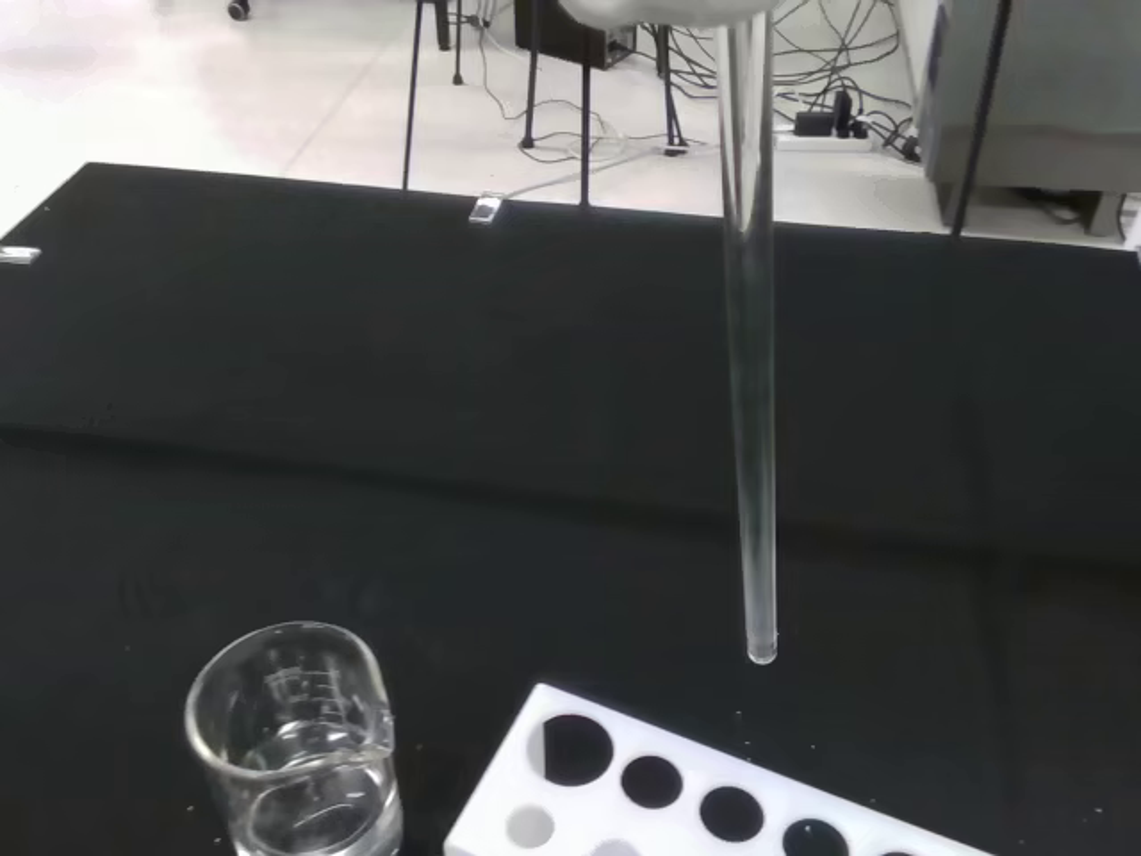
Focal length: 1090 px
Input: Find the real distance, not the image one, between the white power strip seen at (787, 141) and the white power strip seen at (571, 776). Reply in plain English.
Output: Best guess: 2.430 m.
